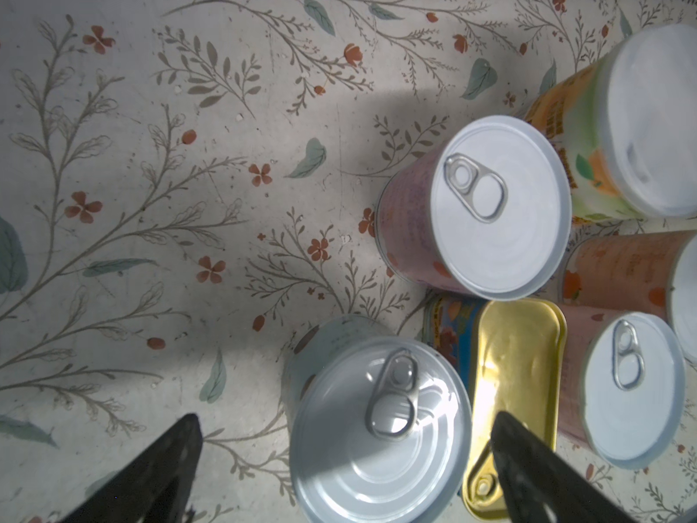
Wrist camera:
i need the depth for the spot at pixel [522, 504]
I'd say 8.1 centimeters.

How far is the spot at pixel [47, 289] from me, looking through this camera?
Maybe 13.3 centimeters.

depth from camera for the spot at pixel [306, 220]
Maybe 16.7 centimeters.

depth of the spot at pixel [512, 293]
Depth: 13.4 centimeters.

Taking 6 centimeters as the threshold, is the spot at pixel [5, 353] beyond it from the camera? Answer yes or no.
Yes.

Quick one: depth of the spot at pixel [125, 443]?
The spot at pixel [125, 443] sits about 14.1 centimeters away.

